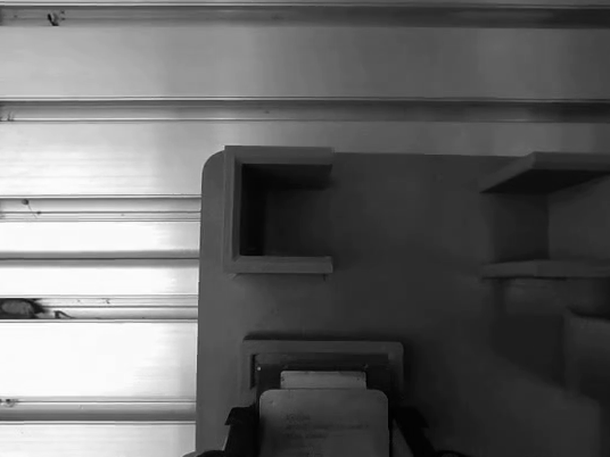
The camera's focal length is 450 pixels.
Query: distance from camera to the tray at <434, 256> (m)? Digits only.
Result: 0.173
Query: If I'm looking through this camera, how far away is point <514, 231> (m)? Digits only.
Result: 0.175
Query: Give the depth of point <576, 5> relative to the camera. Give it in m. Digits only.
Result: 0.191
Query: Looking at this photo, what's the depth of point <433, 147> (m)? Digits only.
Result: 0.184
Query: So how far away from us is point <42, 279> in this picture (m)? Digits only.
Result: 0.176
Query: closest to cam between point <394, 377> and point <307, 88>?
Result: point <394, 377>
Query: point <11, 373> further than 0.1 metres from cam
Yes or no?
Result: Yes.
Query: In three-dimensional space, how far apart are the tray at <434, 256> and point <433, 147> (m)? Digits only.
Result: 0.045
